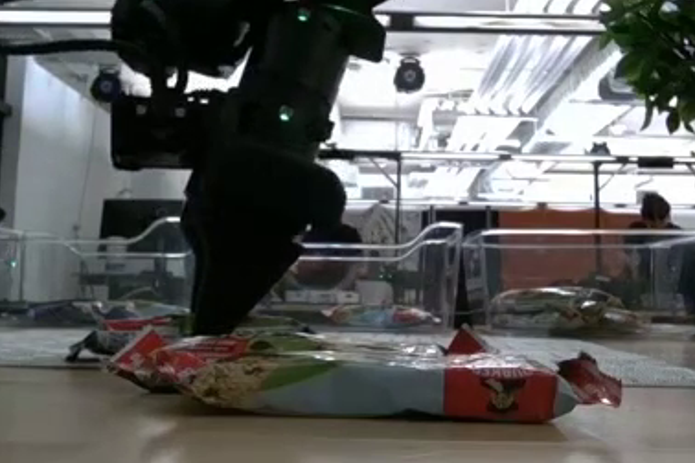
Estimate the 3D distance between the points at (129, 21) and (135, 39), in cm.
1.1
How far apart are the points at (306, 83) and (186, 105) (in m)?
0.070
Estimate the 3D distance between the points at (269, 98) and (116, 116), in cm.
7.9
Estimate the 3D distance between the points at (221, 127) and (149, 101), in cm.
3.9
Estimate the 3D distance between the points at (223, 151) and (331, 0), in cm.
16.9
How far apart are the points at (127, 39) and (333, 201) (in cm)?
18.0
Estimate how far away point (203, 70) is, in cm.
35.9
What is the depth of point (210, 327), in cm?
31.3
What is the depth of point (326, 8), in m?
0.342
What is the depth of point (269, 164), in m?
0.259
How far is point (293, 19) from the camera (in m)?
0.339
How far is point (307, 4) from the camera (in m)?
0.339
